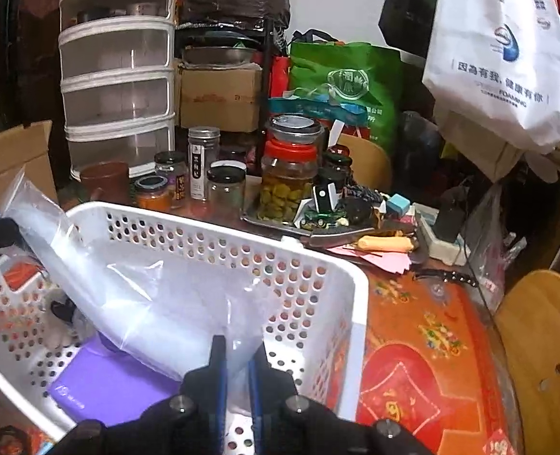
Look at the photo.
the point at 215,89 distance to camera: 32.1 in
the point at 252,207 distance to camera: 21.5 in
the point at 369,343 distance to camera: 12.6 in
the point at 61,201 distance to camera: 20.3 in
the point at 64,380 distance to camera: 5.7 in
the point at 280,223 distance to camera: 19.9 in
